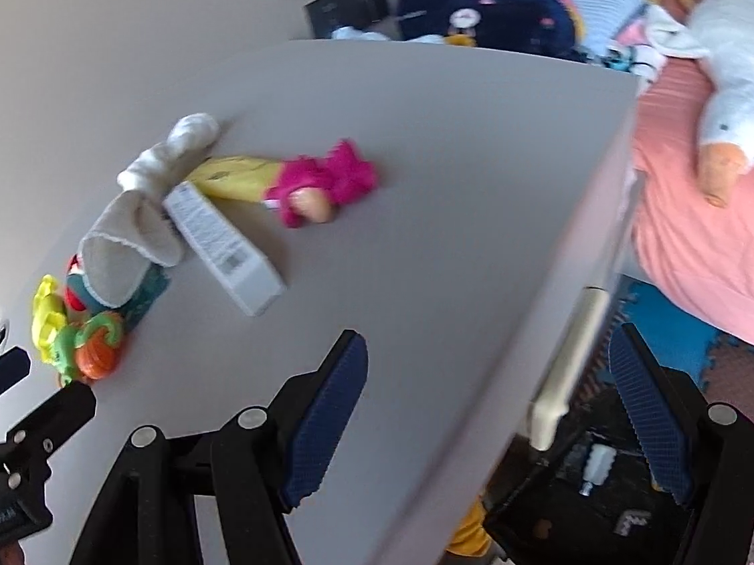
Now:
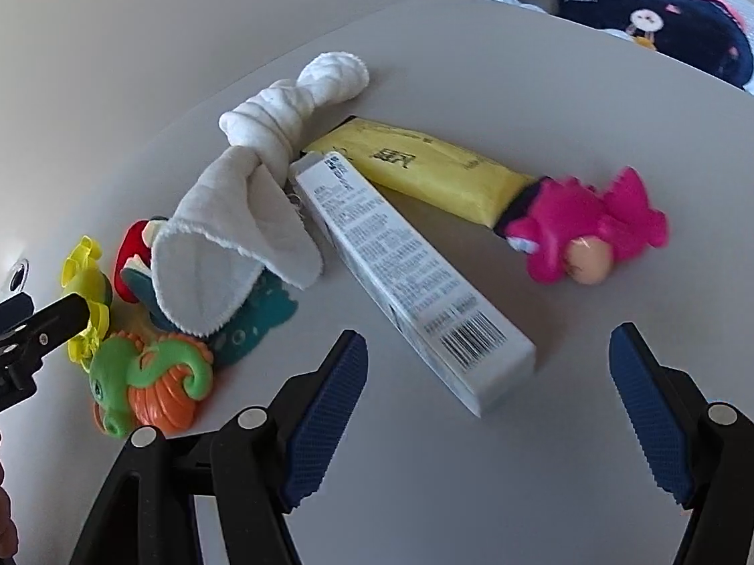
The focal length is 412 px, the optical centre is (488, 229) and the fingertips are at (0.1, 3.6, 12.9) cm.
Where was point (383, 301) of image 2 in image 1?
[203, 259]
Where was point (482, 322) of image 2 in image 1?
[239, 252]
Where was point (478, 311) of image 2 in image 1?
[237, 247]
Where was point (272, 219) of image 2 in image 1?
[152, 231]
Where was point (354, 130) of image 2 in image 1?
[204, 165]
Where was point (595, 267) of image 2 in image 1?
[318, 208]
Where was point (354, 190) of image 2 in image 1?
[190, 200]
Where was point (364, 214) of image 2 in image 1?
[193, 212]
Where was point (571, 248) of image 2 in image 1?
[293, 198]
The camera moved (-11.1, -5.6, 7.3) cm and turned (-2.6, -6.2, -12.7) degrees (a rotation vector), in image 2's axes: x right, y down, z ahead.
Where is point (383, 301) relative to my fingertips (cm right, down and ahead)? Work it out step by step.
In image 1: (203, 259)
Lens distortion: too large to triangulate
Estimated depth ≈ 15.4 cm
Right of the camera ≈ -4.1 cm
Down from the camera ≈ 2.8 cm
Offset = (right, down, depth) − fingertips = (-4.1, 2.8, 15.4) − (0.1, 3.6, 12.9) = (-4.2, -0.8, 2.5) cm
Would closing now pinch that exact spot? no
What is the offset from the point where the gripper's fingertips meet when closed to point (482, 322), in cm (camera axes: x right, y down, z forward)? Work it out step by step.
In image 1: (239, 252)
Lens distortion: too large to triangulate
Estimated depth ≈ 13.7 cm
Right of the camera = (x − centre x) × depth ÷ focal length = (482 − 488) × 13.7 ÷ 412 = -0.2 cm
Down from the camera = (y − centre y) × depth ÷ focal length = (322 − 229) × 13.7 ÷ 412 = 3.1 cm
Offset = (right, down, depth) − fingertips = (-0.2, 3.1, 13.7) − (0.1, 3.6, 12.9) = (-0.3, -0.5, 0.8) cm
Would closing now pinch that exact spot? maybe
